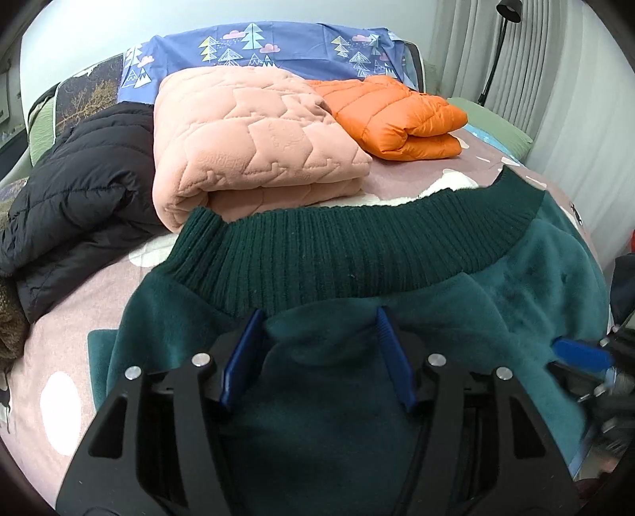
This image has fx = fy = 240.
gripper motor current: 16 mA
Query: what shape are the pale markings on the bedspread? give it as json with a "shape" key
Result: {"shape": "round"}
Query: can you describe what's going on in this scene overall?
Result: a gripper with black fingers and blue pads is at a piece of clothing spread out on a bed. behind it are some puffy folded items, and there's a pale curtain off to the right. another gripper is partly visible at the right edge.
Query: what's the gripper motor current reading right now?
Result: 16 mA
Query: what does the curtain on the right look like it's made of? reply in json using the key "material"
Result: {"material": "fabric"}
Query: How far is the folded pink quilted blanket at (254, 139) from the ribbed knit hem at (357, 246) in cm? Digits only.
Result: 11.9
